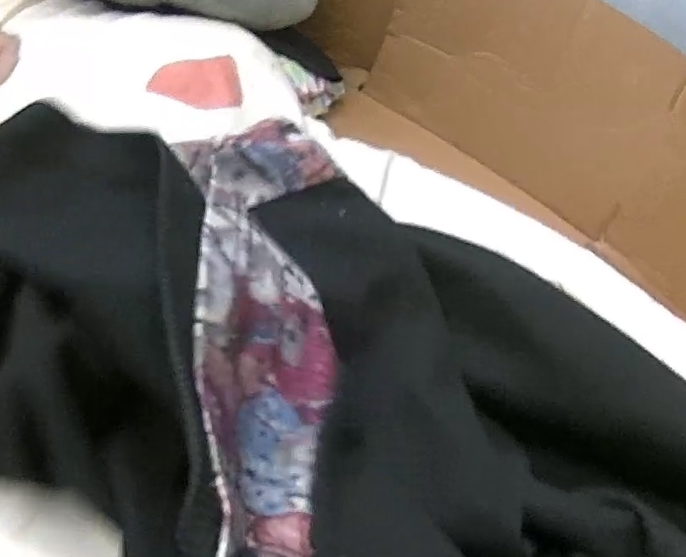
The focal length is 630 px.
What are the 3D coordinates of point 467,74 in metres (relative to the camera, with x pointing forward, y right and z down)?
(0.637, 0.137, -0.219)

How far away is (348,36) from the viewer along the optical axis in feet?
2.22

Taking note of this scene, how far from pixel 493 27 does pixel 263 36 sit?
0.782ft

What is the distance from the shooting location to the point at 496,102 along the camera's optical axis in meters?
0.63

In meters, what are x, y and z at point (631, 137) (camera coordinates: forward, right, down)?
(0.570, 0.289, -0.150)

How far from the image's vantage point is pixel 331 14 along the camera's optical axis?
66.3 cm

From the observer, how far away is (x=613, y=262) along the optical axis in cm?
60.8

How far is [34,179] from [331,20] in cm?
55.0

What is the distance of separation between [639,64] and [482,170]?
208 mm

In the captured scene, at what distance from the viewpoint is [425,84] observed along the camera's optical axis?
26.26 inches

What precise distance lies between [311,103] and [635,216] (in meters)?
0.34

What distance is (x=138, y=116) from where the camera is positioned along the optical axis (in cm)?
40.6

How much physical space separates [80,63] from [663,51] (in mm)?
508

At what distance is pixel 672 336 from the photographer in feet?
1.66

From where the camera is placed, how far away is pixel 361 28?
66.6 cm

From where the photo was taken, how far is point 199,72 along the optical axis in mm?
446

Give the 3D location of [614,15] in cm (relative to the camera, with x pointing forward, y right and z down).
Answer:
(53.1, 26.9, -26.3)
